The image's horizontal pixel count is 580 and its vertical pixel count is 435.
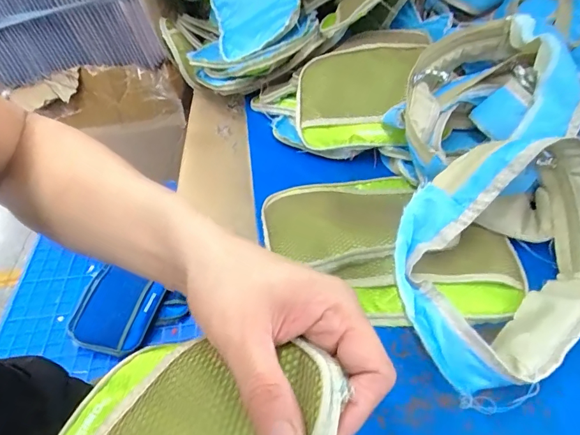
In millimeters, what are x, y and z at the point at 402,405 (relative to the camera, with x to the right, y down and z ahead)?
(85, 142, 319)

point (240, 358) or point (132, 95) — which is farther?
point (132, 95)

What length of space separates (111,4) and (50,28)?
5.72 inches

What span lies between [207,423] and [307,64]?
0.470 metres

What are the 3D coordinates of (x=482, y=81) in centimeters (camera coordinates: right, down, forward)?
(21.2, -14.9, 46.3)

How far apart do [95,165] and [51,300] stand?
0.610 m

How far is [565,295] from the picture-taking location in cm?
34.6

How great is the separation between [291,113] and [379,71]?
0.424 ft

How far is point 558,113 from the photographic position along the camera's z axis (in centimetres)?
41.3

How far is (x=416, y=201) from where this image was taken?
366 mm

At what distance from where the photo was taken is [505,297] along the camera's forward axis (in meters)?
0.364

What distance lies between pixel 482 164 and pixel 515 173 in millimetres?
28

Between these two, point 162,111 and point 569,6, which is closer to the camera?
point 569,6

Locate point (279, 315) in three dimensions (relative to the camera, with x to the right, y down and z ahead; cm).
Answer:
(-0.5, 4.9, 21.3)

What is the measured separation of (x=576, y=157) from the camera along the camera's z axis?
38.2cm

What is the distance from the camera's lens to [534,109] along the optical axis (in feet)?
1.340

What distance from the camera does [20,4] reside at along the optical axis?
822 mm

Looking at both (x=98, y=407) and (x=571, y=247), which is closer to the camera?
(x=98, y=407)

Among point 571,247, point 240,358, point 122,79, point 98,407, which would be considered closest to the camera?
point 240,358

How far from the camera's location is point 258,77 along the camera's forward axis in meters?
0.598

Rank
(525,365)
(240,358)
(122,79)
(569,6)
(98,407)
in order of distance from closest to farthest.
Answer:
(240,358), (98,407), (525,365), (569,6), (122,79)

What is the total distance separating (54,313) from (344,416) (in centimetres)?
75.9

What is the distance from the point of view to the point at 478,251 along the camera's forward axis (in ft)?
1.333
